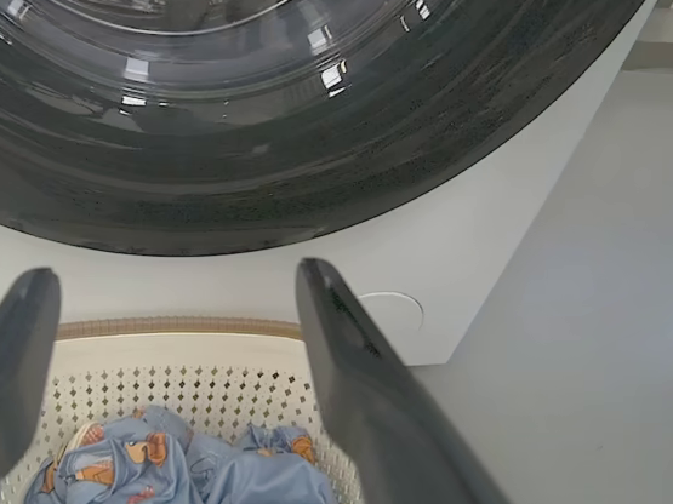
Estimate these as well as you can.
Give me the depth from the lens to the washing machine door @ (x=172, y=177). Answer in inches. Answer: Approximately 13.1 inches
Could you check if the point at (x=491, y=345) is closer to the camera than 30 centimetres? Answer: No
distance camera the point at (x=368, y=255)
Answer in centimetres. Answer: Approximately 47.4 centimetres
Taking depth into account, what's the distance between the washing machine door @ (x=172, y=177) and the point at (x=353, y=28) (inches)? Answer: Approximately 5.4 inches
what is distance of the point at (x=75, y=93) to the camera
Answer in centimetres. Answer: Approximately 29.9 centimetres
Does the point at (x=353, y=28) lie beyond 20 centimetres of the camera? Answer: Yes
